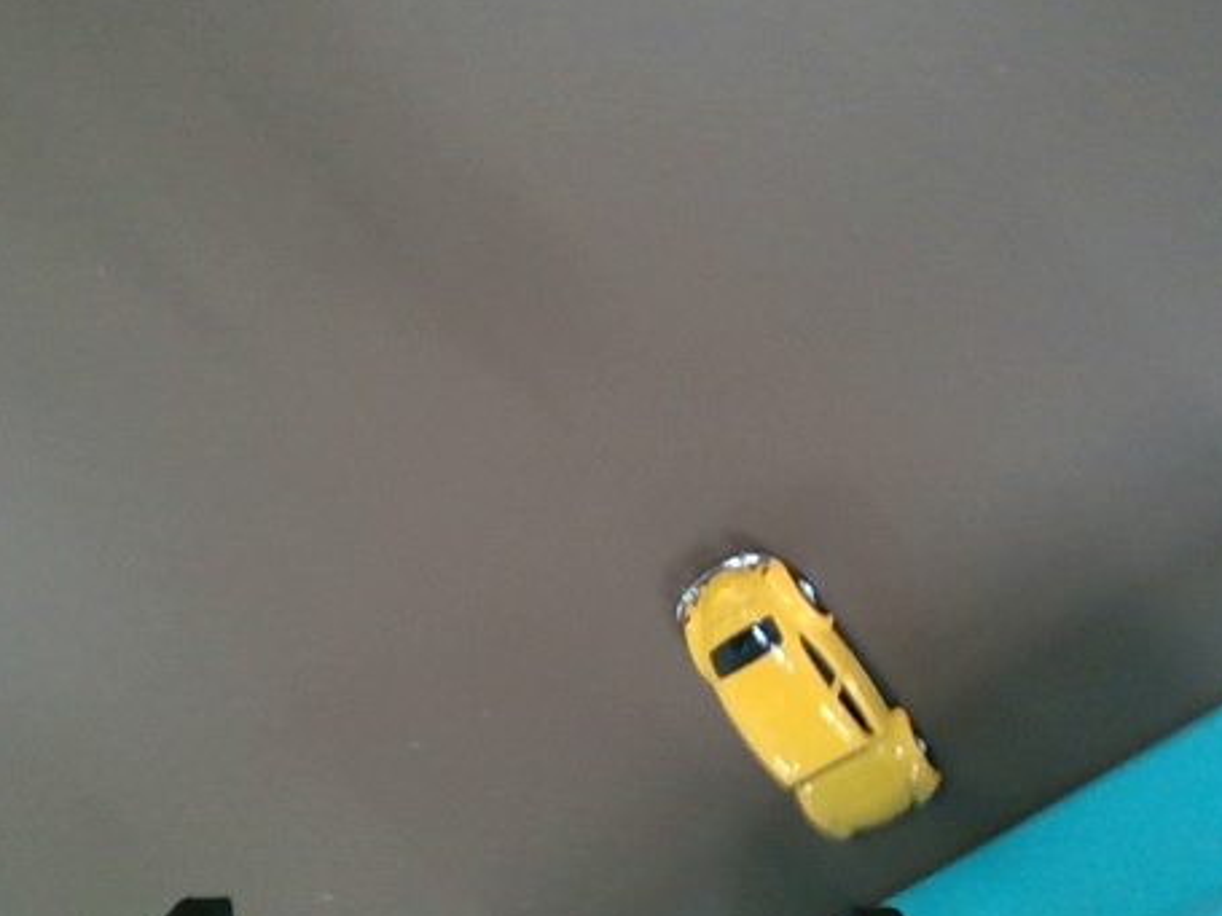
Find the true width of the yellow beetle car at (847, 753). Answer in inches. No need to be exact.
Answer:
2 in or so.
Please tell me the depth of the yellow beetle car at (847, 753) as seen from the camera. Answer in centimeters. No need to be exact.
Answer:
About 35 cm.
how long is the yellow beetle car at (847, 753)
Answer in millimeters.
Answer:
It comes to about 108 mm.
